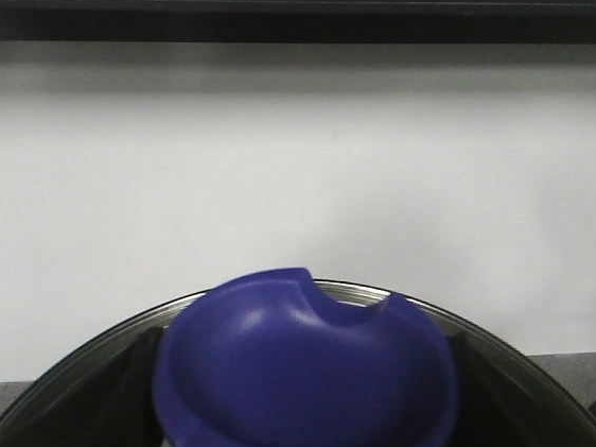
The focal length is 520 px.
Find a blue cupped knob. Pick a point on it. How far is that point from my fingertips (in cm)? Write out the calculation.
Where the fingertips would meet: at (303, 367), depth ≈ 11.6 cm
Blue cupped knob: at (291, 391), depth ≈ 10.6 cm
Forward = object depth - fingertip depth = 10.6 - 11.6 = -1.0 cm
Right of the fingertips ≈ -0.2 cm
Down from the fingertips ≈ 0.2 cm
Straight-line distance = √(forward² + right² + down²) = √((-1.0)² + (-0.2)² + 0.2²) = 1.0 cm
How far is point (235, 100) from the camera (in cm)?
37.3
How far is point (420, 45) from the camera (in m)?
0.369
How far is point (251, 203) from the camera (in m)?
0.412
